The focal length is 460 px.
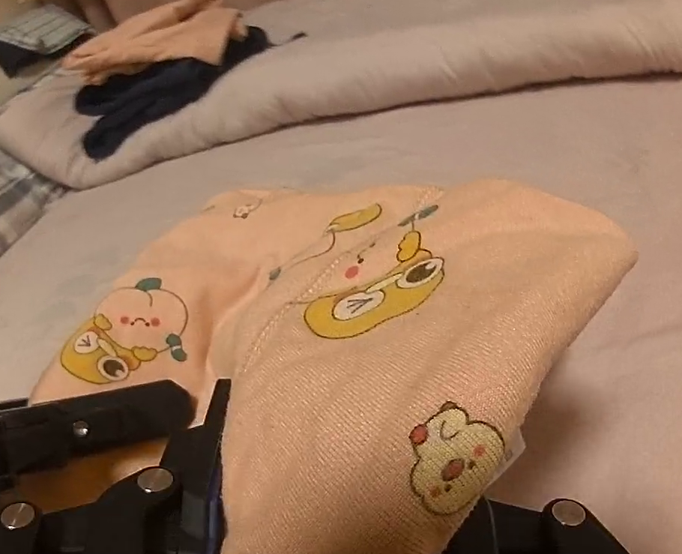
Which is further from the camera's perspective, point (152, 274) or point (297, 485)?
point (152, 274)

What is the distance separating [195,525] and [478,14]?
0.507m

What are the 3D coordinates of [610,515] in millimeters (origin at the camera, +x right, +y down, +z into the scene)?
(98, 83, 129)

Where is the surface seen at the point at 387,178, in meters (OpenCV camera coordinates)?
(0.038, -0.080, 0.373)

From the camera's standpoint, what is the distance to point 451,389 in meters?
0.071

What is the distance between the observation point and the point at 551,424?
0.551 feet

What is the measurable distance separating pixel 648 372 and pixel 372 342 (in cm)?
15.2

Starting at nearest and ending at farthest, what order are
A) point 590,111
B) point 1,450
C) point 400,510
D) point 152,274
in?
point 400,510
point 1,450
point 152,274
point 590,111

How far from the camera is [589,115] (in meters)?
0.338

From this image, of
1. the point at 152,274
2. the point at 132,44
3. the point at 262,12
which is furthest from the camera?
the point at 262,12

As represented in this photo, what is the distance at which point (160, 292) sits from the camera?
16.4cm

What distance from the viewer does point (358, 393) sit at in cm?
7.9

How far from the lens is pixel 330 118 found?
532 millimetres

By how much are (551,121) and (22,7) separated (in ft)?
5.617

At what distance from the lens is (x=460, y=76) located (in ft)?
1.370

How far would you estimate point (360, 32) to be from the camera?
1.762ft

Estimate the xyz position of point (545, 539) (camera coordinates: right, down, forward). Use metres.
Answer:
(0.038, 0.047, 0.068)

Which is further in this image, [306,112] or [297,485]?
[306,112]

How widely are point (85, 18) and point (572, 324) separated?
174.3 cm

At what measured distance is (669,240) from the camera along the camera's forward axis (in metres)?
0.212

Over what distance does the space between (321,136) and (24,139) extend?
2.086 feet

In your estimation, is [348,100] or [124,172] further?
[124,172]

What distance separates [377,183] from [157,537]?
33.5cm
